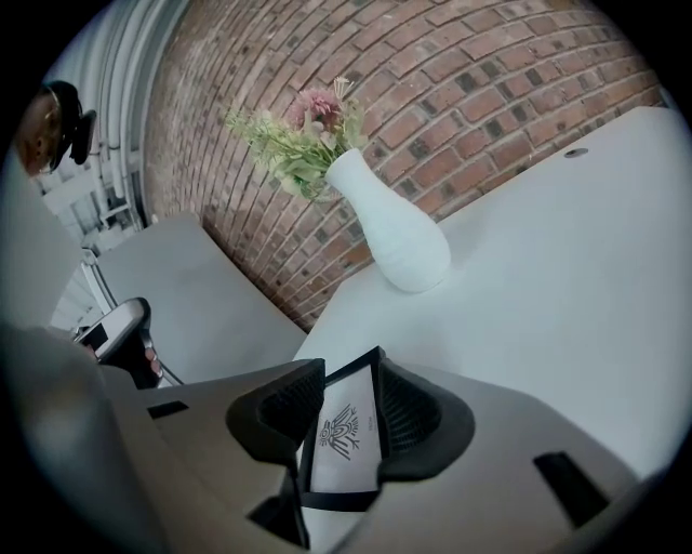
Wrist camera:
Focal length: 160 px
<question>Along the viewing direction, how far away is the vase near (x=395, y=228)?</question>
<answer>7.7 in</answer>
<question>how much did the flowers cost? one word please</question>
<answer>unknown</answer>
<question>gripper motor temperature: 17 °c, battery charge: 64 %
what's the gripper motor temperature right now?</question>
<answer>the gripper motor is at 17 °c.</answer>
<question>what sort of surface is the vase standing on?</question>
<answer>a smooth white tabletop</answer>
<question>In this picture, how far from the camera is point (x=337, y=187)?</question>
<answer>7.9 in</answer>
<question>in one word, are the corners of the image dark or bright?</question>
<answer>dark</answer>
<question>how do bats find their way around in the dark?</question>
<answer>many bats use echolocation, making sounds and listening for the echoes.</answer>
